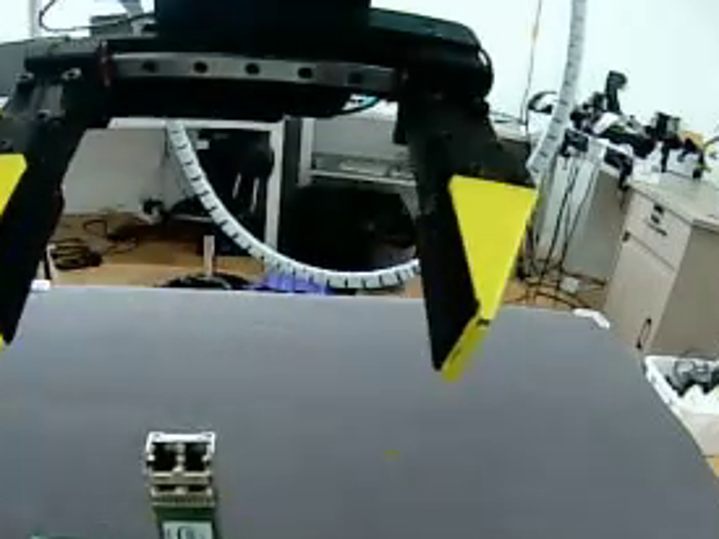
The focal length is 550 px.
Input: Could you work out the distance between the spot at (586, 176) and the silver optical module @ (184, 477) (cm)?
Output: 237.2 centimetres
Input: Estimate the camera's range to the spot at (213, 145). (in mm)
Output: 2165 millimetres
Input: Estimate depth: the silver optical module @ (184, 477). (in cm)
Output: 11.3 centimetres
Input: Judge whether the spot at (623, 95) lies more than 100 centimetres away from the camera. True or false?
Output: True
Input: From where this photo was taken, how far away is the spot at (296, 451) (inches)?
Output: 14.6 inches
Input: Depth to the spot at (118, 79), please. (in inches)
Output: 5.9 inches
